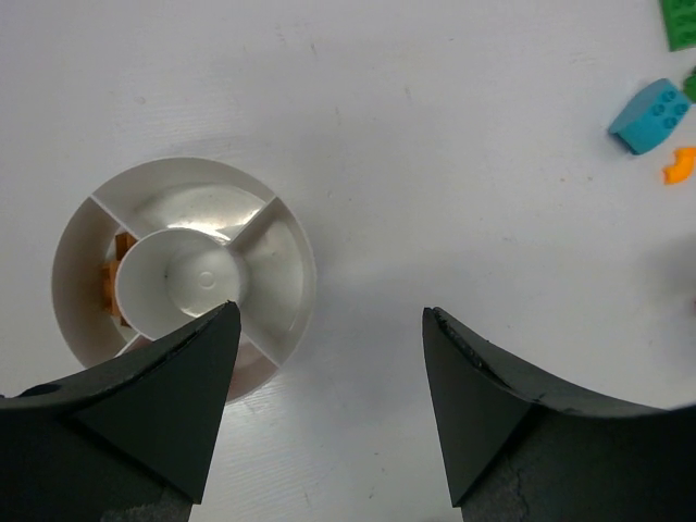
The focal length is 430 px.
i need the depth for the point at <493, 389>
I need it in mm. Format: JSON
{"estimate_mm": 82}
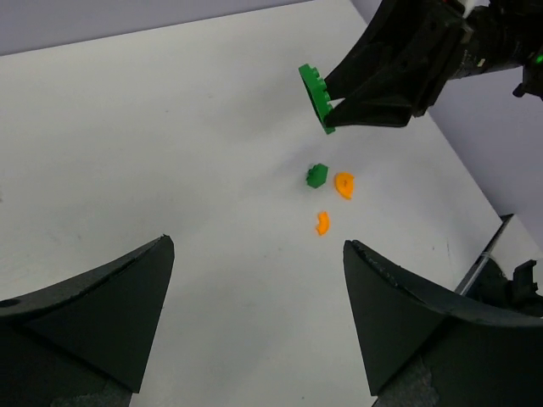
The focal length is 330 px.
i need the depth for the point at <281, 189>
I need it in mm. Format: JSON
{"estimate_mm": 556}
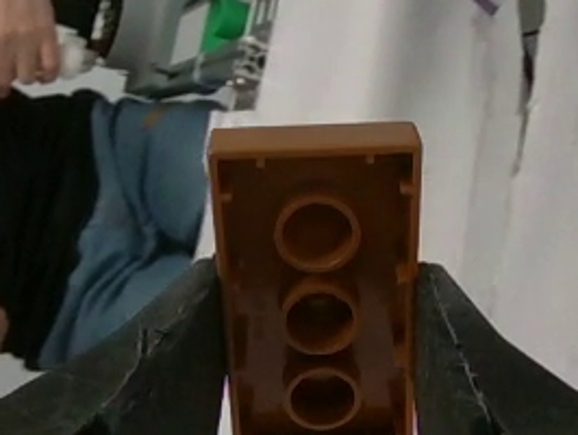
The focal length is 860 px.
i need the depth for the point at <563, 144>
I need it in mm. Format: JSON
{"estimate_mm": 410}
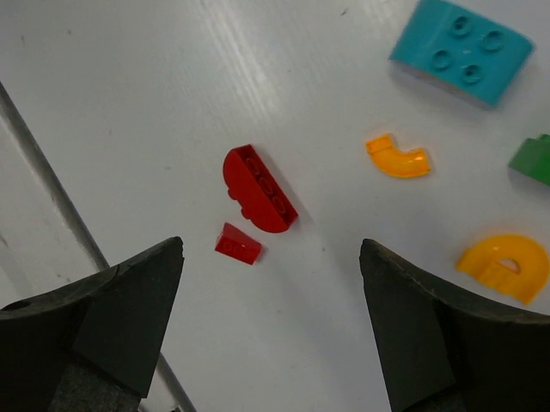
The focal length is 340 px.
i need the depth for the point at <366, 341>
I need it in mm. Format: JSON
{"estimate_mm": 260}
